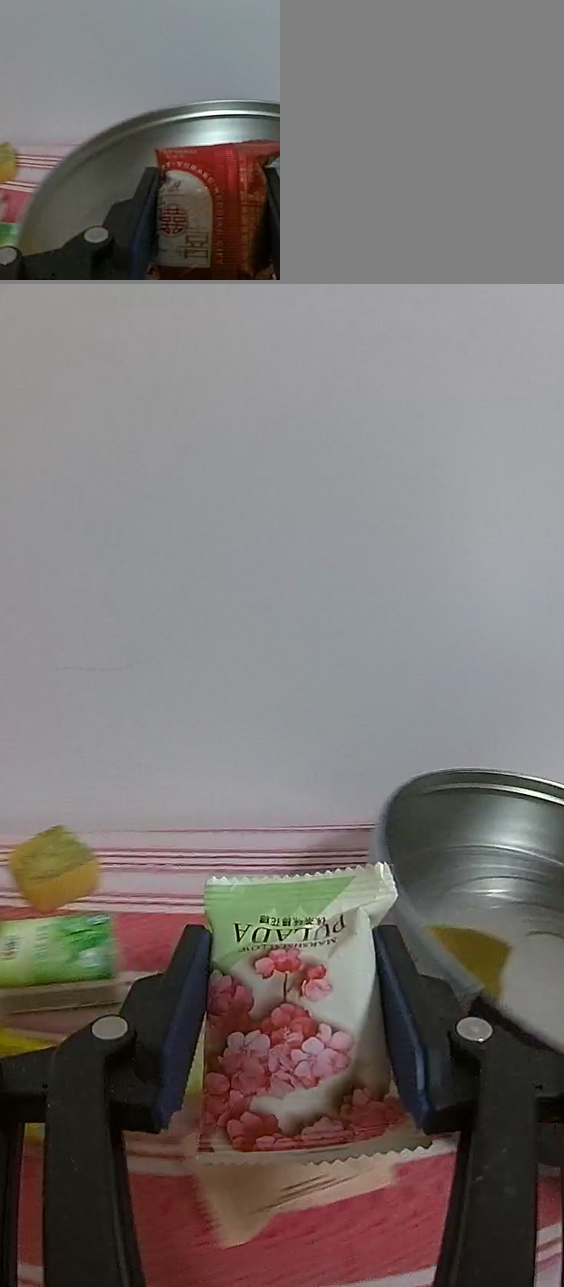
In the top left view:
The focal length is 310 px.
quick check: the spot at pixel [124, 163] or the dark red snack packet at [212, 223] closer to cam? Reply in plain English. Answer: The dark red snack packet at [212, 223], I think.
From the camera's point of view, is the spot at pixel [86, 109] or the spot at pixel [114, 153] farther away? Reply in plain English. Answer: The spot at pixel [86, 109] is the farther one.
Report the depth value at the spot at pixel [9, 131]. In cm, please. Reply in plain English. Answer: 46.1 cm.
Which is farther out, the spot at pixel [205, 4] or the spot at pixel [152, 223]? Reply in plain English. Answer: It would be the spot at pixel [205, 4].
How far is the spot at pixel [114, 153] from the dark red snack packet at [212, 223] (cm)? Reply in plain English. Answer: Around 16.4 cm, point to point.
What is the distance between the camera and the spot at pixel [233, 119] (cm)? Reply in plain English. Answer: The depth is 24.7 cm.
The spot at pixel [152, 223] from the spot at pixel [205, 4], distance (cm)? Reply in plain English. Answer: About 28.2 cm apart.
